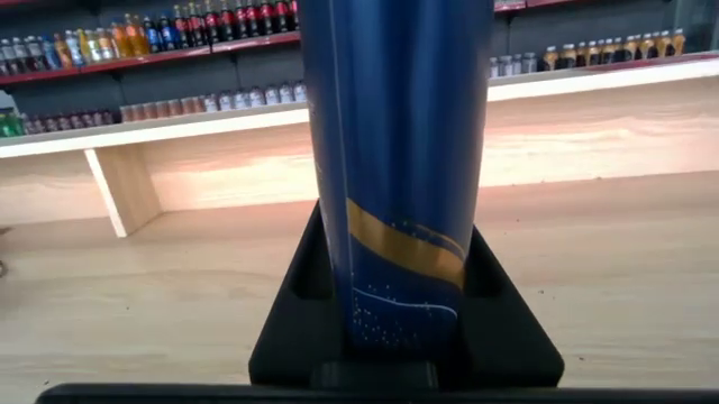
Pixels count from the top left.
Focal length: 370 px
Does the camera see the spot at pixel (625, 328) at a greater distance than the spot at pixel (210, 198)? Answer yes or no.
No.
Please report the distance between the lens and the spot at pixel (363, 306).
6.9 centimeters.
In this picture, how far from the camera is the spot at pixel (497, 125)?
55.8 centimeters.
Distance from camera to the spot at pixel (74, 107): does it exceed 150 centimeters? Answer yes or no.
Yes.
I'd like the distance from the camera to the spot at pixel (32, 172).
71.7 centimeters.
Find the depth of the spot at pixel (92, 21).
206.6 centimeters.
